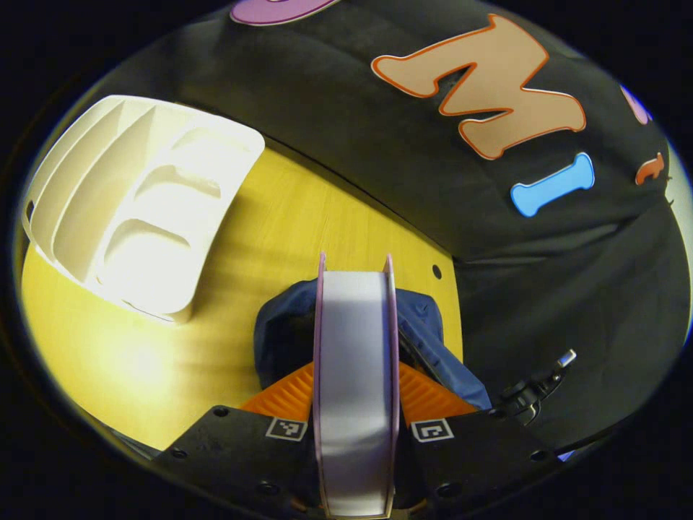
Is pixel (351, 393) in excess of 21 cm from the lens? no
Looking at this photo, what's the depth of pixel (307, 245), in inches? Roughly 17.9 in.
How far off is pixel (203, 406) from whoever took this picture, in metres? That's 0.220 m.
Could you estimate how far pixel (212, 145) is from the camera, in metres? It's about 0.199 m away.
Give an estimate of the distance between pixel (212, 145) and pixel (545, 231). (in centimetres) Somewhere around 87.2 cm.
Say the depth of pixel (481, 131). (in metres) About 0.315 m from the camera.
